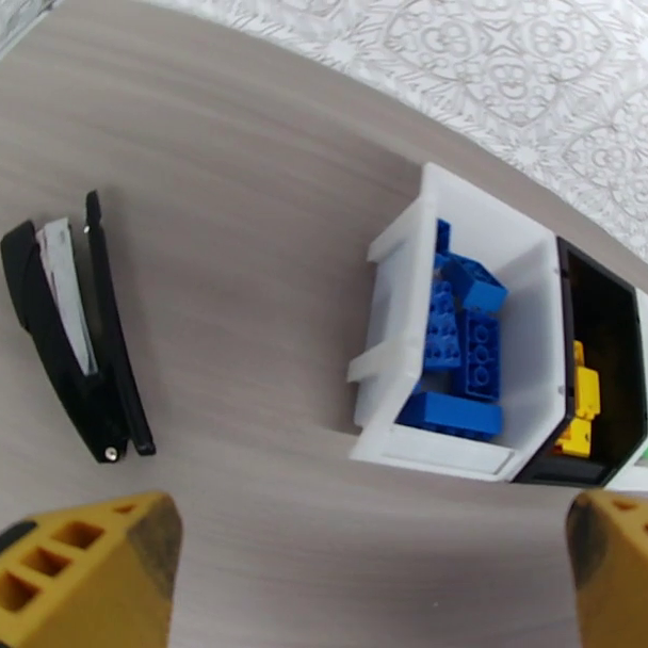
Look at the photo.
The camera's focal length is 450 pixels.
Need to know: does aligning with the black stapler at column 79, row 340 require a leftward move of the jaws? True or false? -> True.
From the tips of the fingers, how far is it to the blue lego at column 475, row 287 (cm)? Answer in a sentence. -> The separation between the fingertips and the blue lego at column 475, row 287 measures 23.5 cm.
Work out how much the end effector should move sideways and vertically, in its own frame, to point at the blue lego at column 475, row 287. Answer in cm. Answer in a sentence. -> To line the gripper up with the blue lego at column 475, row 287 in its own frame, it should move 7.6 cm to the right and 4.1 cm down.
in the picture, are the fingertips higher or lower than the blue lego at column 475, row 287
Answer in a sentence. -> The fingertips are lower in the picture.
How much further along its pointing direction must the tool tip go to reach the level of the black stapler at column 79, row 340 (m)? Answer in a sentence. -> Measured along the approach axis, the fingertips are short of the black stapler at column 79, row 340 by 0.108 m.
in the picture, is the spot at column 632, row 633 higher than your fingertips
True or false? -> False.
